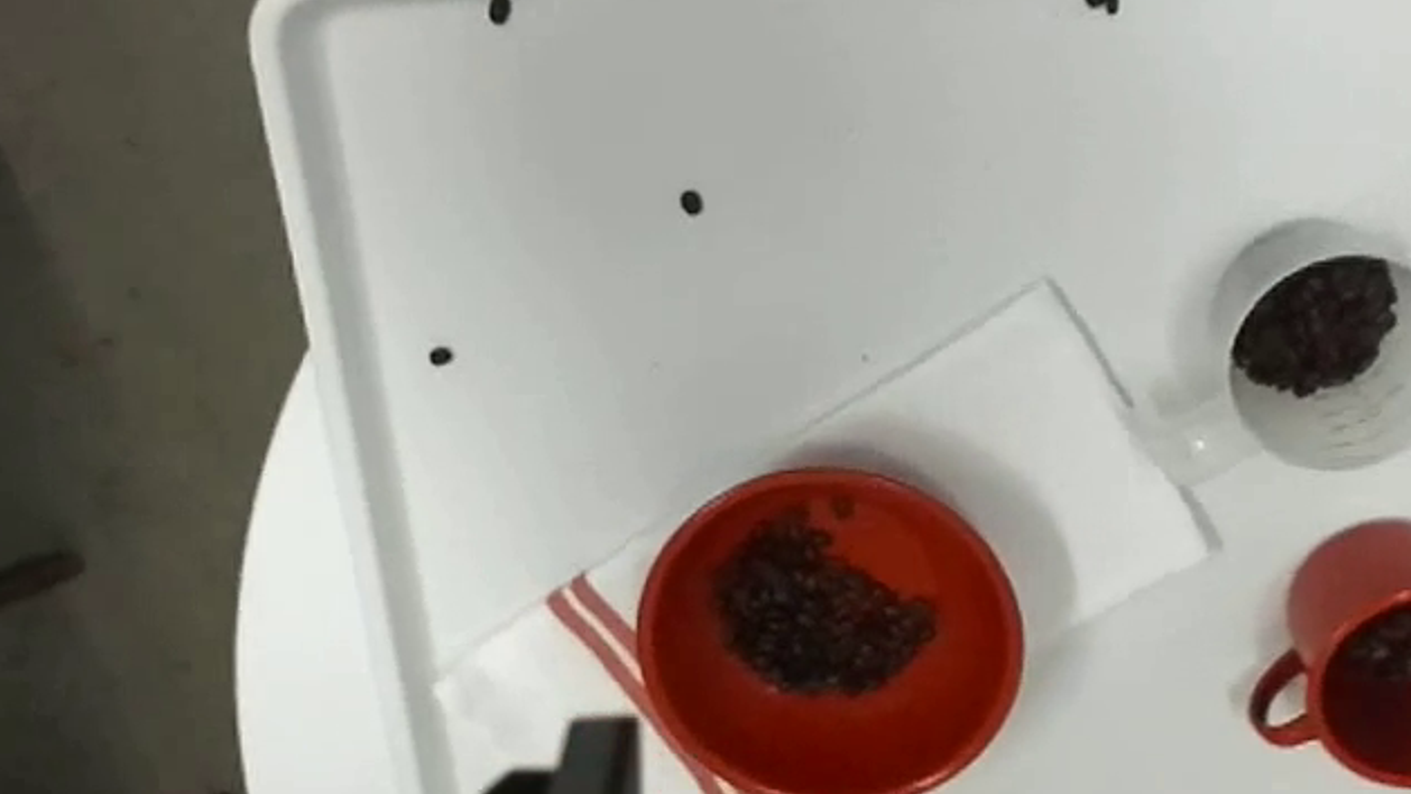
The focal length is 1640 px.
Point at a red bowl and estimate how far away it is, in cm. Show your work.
Position in the image: (871, 739)
Opposite edges: (633, 641), (1024, 641)
Apparent size = 1024 − 633 = 391 px
True size ≈ 16.8 cm
Depth = focal length × true size / apparent size = 1640 × 16.8 / 391 = 70.5 cm
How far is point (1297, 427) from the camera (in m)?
0.693
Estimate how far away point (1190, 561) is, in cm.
72.3
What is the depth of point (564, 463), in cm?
74.3
